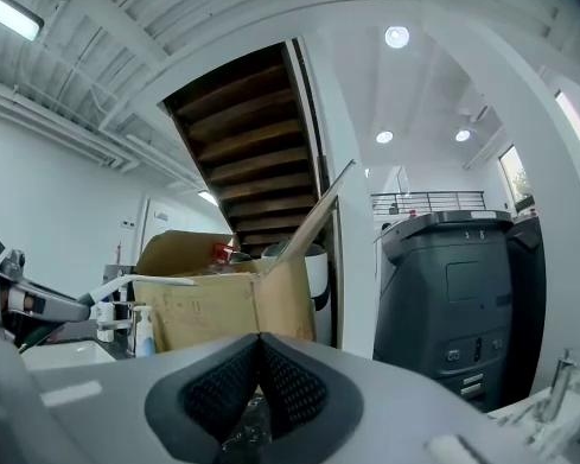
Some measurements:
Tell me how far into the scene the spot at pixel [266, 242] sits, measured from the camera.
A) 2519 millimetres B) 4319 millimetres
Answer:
A)
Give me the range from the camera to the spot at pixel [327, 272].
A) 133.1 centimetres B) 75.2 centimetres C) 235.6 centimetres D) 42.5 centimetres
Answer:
A)
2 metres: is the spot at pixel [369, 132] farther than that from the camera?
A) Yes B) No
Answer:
A)
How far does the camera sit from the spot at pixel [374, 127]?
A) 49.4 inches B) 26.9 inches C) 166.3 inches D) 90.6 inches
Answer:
C)
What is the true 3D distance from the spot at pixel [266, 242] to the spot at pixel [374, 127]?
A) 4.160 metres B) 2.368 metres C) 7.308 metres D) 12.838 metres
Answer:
A)
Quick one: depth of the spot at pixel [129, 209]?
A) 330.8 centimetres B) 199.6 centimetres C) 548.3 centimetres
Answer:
B)
